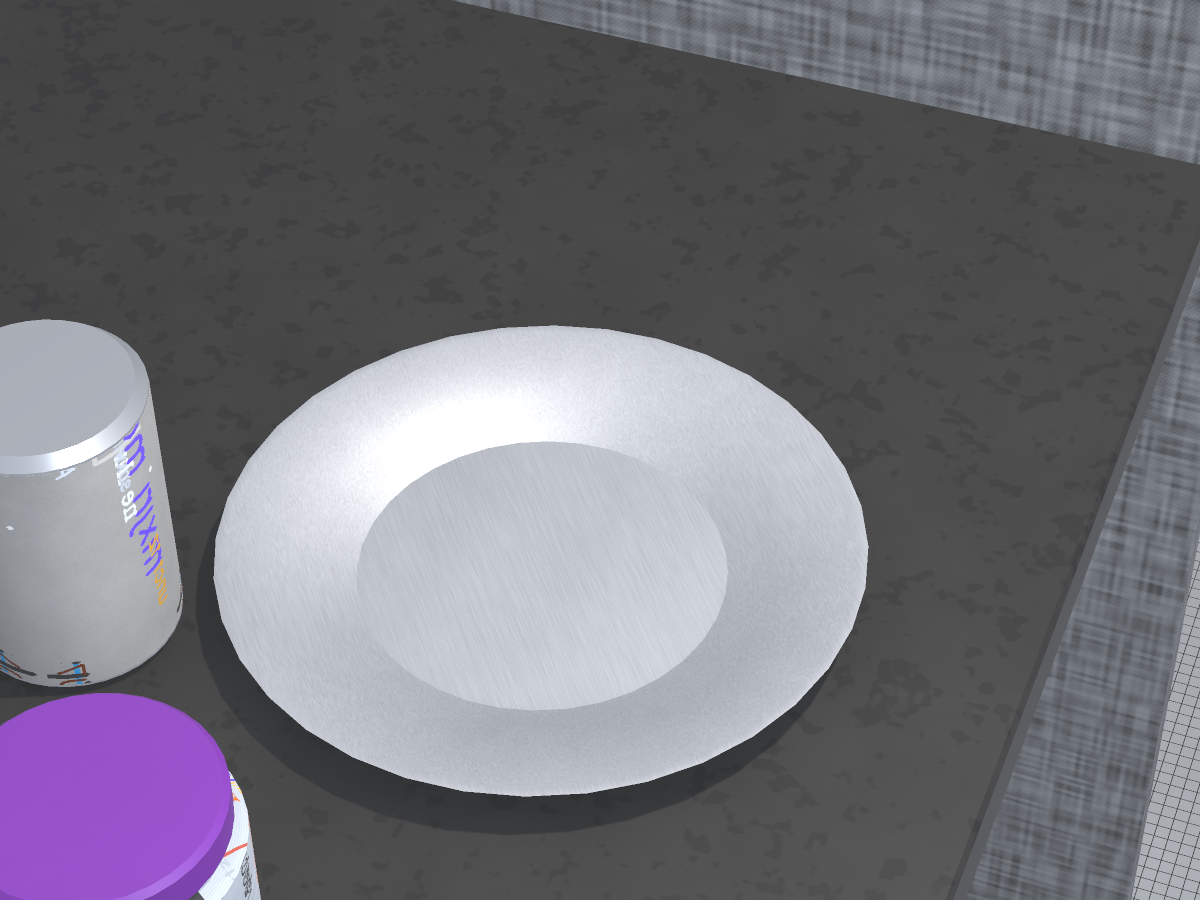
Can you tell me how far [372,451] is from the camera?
1071mm

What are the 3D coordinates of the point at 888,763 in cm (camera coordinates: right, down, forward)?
(9.7, 10.5, 97.4)

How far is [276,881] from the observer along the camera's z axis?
94.1 centimetres

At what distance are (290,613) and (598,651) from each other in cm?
10.8

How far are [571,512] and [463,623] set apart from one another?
66 mm

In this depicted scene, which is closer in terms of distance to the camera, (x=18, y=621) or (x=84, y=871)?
(x=84, y=871)

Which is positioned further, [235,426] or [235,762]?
[235,426]

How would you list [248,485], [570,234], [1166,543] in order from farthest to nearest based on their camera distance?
1. [1166,543]
2. [570,234]
3. [248,485]

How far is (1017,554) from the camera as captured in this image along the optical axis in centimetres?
104.3

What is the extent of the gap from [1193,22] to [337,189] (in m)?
0.366

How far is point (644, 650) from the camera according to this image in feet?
3.302

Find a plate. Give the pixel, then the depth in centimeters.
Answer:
(540, 560), 103.8 centimeters

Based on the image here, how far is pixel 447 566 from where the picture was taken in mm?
1037

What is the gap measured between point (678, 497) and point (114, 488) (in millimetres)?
218

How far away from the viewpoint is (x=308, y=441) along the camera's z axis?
42.02 inches

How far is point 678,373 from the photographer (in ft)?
3.580

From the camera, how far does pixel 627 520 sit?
1052mm

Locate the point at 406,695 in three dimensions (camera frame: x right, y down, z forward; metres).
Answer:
(-0.066, 0.083, 0.988)
